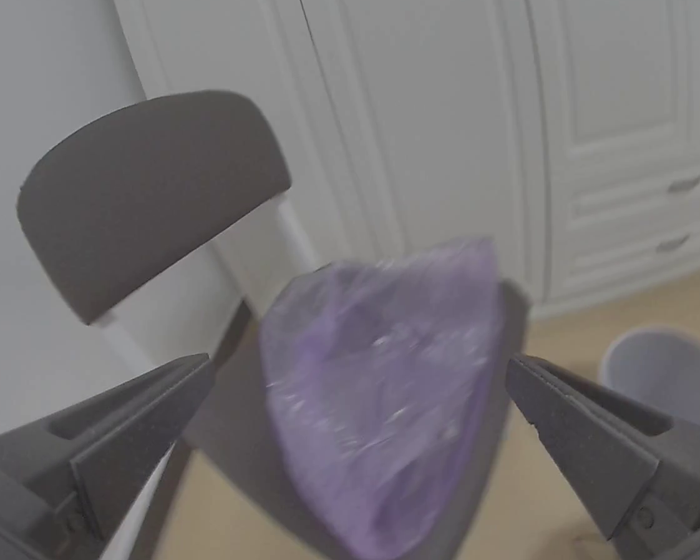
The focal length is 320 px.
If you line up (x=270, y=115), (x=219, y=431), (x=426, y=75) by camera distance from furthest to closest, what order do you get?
(x=270, y=115), (x=426, y=75), (x=219, y=431)

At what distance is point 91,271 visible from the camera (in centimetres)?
32.0

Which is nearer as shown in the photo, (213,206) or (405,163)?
(213,206)

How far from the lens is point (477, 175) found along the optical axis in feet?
1.976

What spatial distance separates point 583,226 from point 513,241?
17.7 centimetres

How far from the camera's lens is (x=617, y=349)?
484 millimetres

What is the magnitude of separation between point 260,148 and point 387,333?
1.116ft

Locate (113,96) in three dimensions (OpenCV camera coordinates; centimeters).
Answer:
(-56.3, -39.2, 56.8)

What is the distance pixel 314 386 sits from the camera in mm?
286

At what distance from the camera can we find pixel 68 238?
0.296 m

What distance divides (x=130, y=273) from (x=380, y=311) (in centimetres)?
30.6

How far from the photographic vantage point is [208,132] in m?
0.405

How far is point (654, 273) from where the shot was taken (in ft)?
2.373

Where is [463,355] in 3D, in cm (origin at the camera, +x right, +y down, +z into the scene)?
(11.3, 7.9, 32.2)

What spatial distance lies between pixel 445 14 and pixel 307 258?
0.508 m

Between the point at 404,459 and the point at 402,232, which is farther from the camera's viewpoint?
the point at 402,232

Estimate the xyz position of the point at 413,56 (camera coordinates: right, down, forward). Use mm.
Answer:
(112, -385, 470)

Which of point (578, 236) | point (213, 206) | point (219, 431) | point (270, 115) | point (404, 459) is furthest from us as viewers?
point (578, 236)

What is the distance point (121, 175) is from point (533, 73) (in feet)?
2.234

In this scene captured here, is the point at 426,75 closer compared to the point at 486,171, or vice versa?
the point at 426,75

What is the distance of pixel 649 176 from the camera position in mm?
545

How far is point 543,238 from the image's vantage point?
68.0 cm

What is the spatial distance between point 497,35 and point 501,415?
1.898 feet
